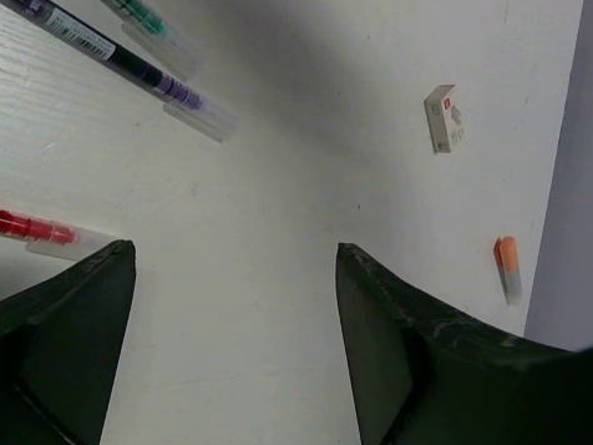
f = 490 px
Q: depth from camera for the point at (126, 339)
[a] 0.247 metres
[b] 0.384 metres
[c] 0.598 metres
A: a
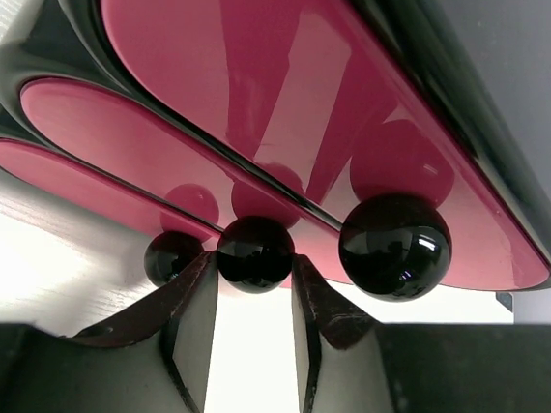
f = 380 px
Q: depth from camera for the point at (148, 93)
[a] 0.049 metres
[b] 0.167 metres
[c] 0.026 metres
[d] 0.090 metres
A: d
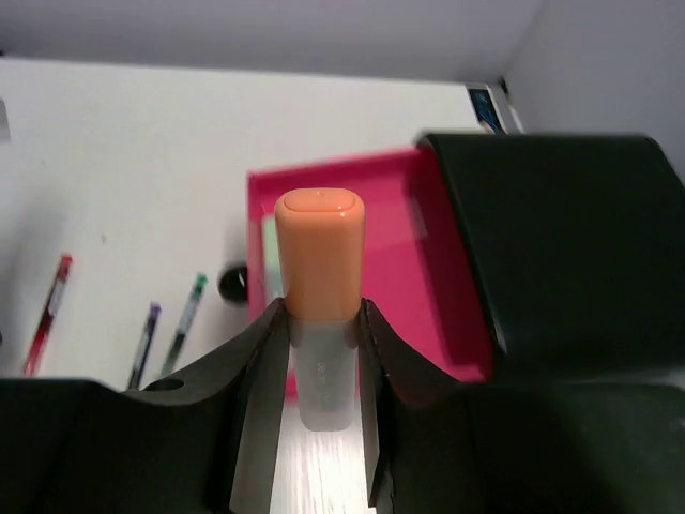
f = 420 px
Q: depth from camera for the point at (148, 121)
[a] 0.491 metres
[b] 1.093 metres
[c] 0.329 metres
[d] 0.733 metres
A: a
